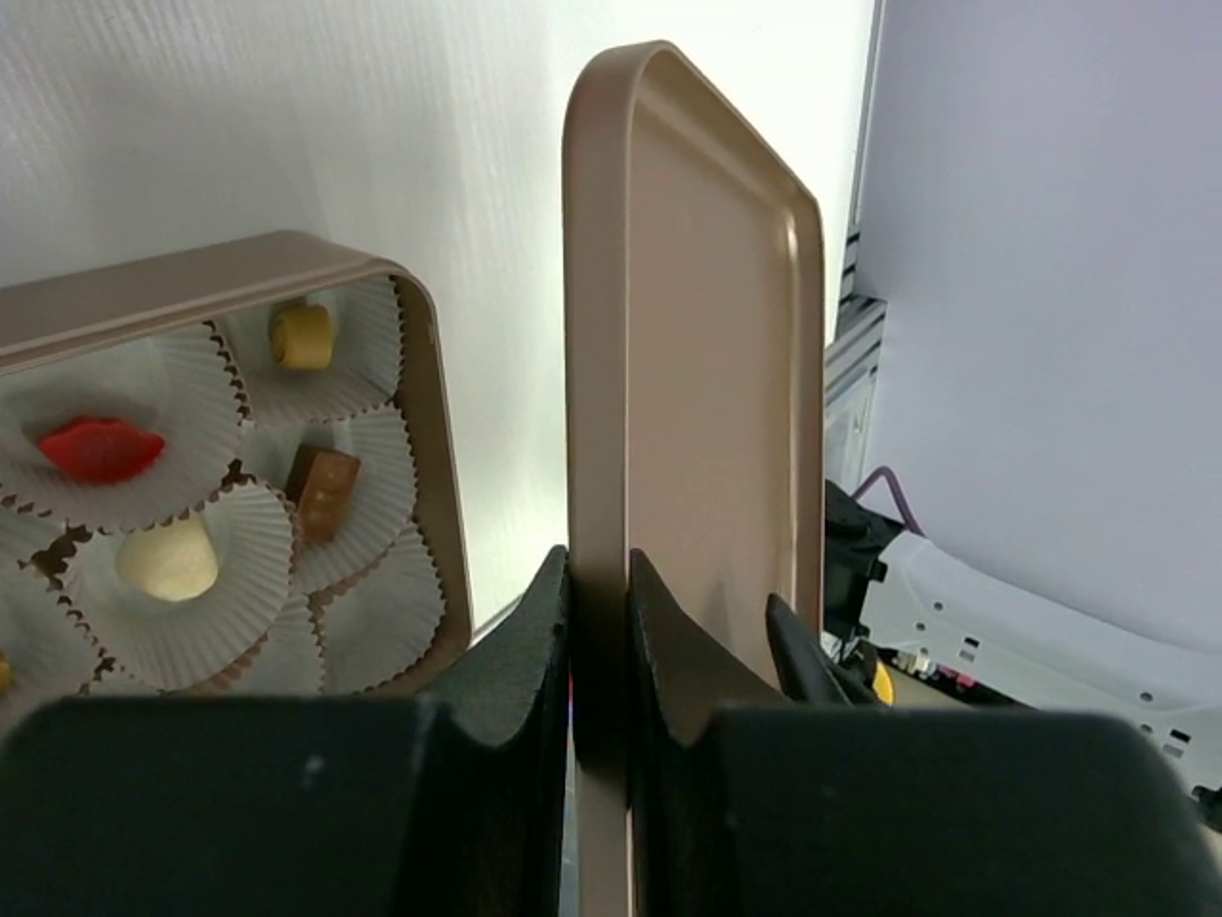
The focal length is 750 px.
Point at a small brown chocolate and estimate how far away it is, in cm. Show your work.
Position in the image: (319, 486)
Opposite edges: (304, 538), (330, 450)
Span in pixels = √((330 − 304)² + (538 − 450)²) = 92 px
Physical span ≈ 3.7 cm
Depth = focal length × physical span / span in pixels = 750 × 3.7 / 92 = 30.2 cm
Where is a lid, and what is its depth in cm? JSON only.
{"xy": [694, 237], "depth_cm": 18.7}
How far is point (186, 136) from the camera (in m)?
0.227
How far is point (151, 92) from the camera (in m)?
0.217
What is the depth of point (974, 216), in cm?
65.2
